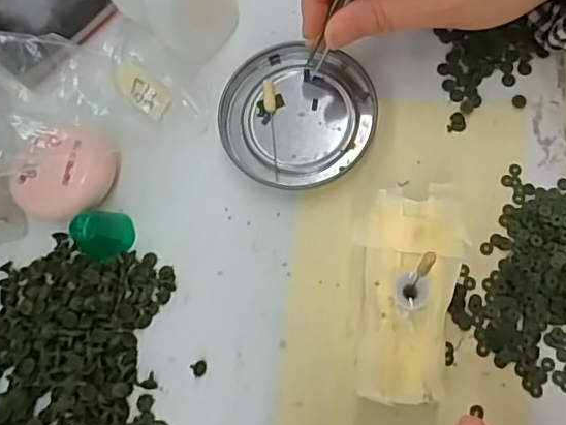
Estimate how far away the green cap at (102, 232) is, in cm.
27.1
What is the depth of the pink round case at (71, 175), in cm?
28.0
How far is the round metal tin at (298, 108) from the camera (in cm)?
29.8
